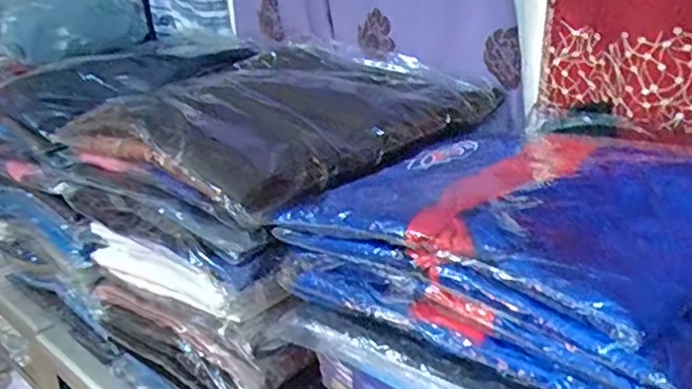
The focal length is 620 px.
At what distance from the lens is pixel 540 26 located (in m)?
0.62

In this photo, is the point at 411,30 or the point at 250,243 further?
the point at 411,30

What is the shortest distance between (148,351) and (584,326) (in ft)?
1.47

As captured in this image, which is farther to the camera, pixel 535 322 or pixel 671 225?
pixel 671 225

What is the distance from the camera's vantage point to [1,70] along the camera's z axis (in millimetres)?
840

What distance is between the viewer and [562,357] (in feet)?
1.02

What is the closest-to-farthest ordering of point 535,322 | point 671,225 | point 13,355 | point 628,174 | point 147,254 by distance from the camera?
point 535,322 → point 671,225 → point 628,174 → point 147,254 → point 13,355

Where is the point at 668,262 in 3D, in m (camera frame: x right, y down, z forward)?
(0.166, 0.035, 0.320)

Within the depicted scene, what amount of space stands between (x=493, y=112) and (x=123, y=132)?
0.37 m

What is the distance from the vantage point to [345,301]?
40.7 centimetres

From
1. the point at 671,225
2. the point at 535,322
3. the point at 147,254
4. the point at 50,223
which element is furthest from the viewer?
the point at 50,223

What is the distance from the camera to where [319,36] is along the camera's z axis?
0.82 m

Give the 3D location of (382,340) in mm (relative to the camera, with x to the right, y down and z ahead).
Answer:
(22, 89, 380)

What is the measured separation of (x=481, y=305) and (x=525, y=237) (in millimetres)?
44

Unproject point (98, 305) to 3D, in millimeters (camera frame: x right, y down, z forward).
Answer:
(-270, 120, 679)

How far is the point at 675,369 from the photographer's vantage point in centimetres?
28.7

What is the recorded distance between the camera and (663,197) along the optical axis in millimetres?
379

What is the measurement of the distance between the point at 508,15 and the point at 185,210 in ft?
1.23

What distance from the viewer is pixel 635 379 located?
286 millimetres

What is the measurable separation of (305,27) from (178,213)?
1.322 ft

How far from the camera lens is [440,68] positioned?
0.72 metres

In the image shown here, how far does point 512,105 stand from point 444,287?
1.163 feet

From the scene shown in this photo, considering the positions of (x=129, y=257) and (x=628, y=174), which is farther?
(x=129, y=257)
